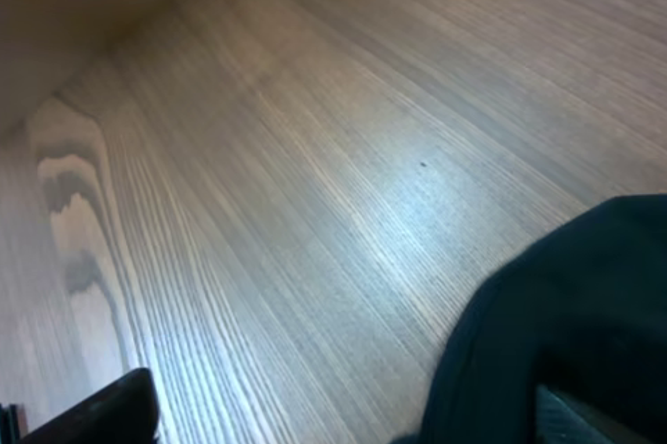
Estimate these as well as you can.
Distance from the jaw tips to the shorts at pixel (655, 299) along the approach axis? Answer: 15.3 centimetres from the fingertips.
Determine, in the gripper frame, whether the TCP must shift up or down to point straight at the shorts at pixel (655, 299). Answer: Move the gripper down.
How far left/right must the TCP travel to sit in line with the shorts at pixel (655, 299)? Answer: I'd say 18.4 centimetres right.
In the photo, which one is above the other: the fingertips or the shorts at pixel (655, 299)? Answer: The shorts at pixel (655, 299) appears above the fingertips in the photo.
